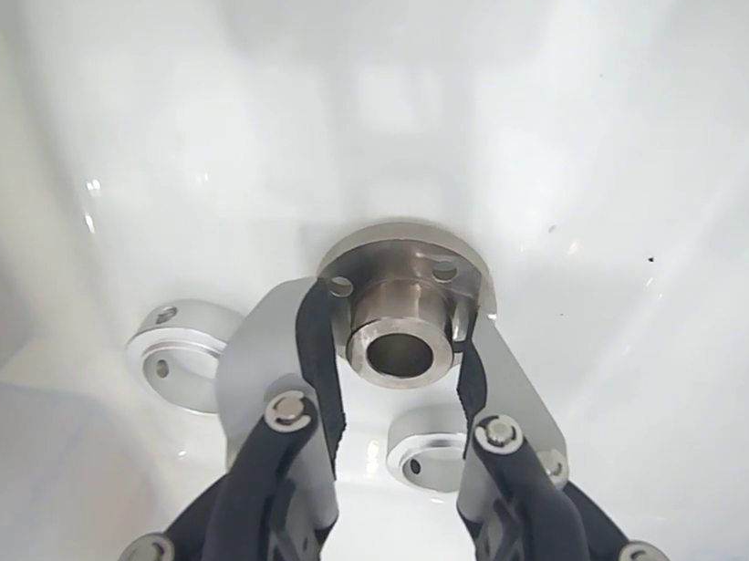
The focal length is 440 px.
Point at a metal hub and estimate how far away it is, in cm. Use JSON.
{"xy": [406, 285], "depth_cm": 11.9}
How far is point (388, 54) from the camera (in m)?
0.093
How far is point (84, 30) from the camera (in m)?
0.093
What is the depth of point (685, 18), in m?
0.084
